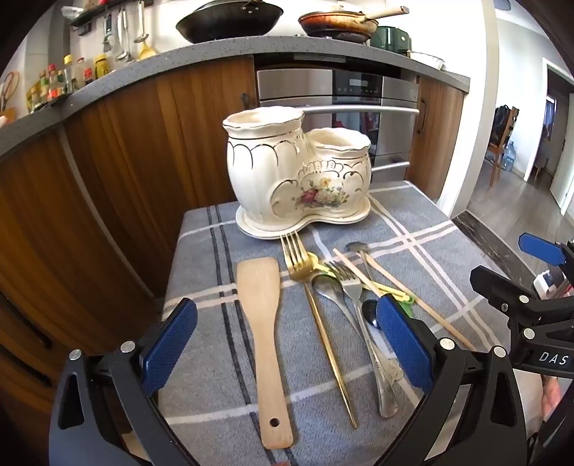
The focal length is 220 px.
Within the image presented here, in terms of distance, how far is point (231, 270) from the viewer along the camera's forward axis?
252 millimetres

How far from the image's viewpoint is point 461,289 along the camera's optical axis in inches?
8.08

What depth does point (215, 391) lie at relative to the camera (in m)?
0.149

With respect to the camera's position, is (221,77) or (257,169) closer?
(257,169)

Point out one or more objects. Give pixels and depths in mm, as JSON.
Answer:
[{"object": "cream ceramic two-cup utensil holder", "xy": [297, 176], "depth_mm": 220}, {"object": "wooden spatula", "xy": [263, 344], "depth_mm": 183}, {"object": "grey plaid cloth", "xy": [222, 386], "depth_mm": 153}, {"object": "silver fork", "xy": [353, 290], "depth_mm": 218}, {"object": "silver spoon", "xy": [328, 290], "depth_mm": 223}, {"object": "gold fork", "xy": [305, 272], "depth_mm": 242}]

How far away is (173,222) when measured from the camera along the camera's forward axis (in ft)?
1.763

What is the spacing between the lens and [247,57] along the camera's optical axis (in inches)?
14.09

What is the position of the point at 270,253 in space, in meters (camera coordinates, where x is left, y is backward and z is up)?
(0.020, -0.268, -0.021)

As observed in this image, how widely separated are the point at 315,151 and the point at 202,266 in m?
0.190

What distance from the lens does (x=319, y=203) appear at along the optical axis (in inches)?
10.27

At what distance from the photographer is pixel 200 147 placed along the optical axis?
1.486 ft

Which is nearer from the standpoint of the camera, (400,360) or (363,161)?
(400,360)

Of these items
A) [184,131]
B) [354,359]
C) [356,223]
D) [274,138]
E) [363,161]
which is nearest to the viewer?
[354,359]

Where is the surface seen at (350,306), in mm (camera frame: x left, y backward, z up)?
(-63, -209, -70)

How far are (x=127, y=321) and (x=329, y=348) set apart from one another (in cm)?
52.6

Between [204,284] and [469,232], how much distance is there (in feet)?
4.540

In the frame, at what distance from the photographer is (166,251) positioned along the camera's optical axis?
1.898 ft

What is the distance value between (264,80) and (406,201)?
1.303 ft
